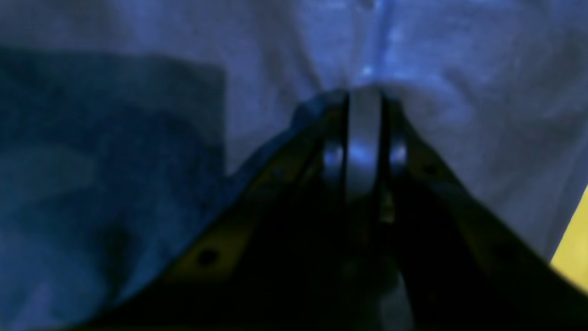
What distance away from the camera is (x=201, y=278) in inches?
2.57

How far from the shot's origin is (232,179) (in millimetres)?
132

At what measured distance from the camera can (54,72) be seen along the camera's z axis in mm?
110

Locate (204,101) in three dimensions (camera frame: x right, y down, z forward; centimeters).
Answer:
(-2.7, -2.0, 12.6)

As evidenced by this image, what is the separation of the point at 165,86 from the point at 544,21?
0.15 metres

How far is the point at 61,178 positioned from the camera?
0.12 m

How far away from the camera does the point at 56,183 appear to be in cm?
11.7

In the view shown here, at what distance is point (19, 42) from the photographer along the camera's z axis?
0.11m

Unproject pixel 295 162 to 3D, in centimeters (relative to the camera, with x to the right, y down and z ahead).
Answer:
(0.1, -0.1, 9.4)

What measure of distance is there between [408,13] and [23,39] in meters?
0.11

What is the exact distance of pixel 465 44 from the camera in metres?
0.14

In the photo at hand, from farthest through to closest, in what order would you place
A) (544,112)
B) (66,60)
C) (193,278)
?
(544,112) > (66,60) > (193,278)

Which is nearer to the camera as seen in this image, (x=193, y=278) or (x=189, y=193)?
(x=193, y=278)

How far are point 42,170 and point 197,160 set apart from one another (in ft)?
0.13

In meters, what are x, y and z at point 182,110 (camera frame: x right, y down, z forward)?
(-0.033, -0.017, 0.125)

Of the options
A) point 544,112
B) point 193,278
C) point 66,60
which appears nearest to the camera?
point 193,278

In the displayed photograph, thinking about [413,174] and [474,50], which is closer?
[413,174]

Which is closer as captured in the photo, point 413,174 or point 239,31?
point 413,174

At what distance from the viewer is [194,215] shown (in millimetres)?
132

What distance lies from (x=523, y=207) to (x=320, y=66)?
11.2 centimetres

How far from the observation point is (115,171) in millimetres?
122

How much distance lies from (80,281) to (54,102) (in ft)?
0.17

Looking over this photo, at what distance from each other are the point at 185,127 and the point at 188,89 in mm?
12
